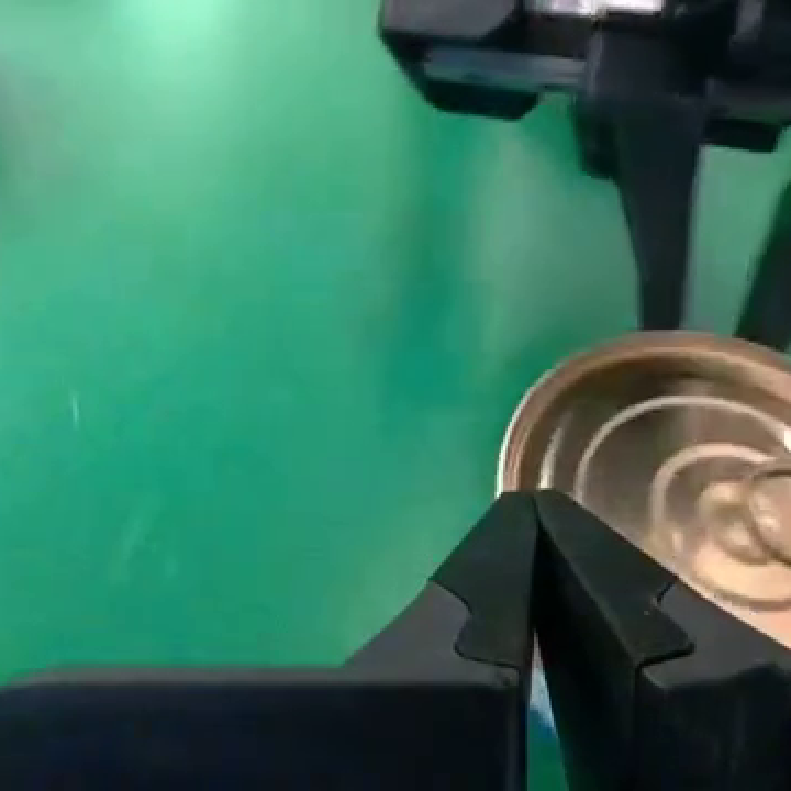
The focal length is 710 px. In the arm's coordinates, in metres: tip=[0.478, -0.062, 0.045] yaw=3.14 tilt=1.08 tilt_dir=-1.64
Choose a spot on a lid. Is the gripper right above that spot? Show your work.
Lid: pixel (734, 462)
Spot straight below the gripper: (491, 654)
Offset right in the image ≈ 0.040 m
Offset up in the image ≈ 0.021 m
Image right, in the arm's axes = (cos(yaw), sin(yaw)) = (cos(3.14), sin(3.14)) = (-1.000, 0.002)
Image up, in the arm's axes = (-sin(yaw), cos(yaw)) = (-0.002, -1.000)
Move = offset right × image right + offset up × image up = 0.040 × (-1.000, 0.002) + 0.021 × (-0.002, -1.000) = (-0.040, -0.021) m
Goal = tip + move = (0.478, -0.062) + (-0.040, -0.021) = (0.438, -0.083) m
Distance to move = √((-0.040)² + (-0.021)²) = 0.045 m
Lined up (within 0.02 m)? 0.045 ≥ 0.02, so no
